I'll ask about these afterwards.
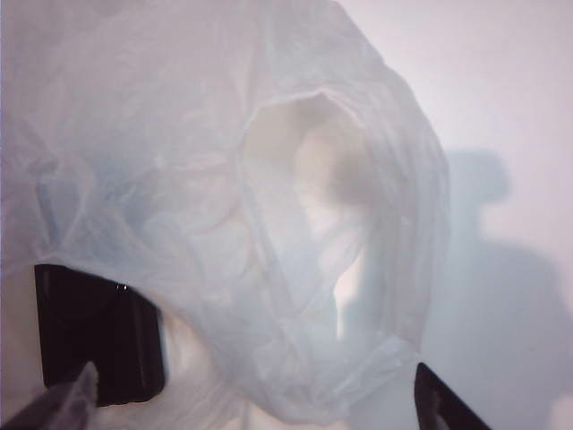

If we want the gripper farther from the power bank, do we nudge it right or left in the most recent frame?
right
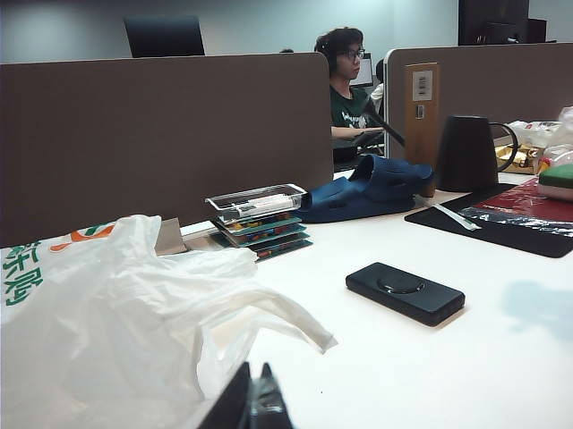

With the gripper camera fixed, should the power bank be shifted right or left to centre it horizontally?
left
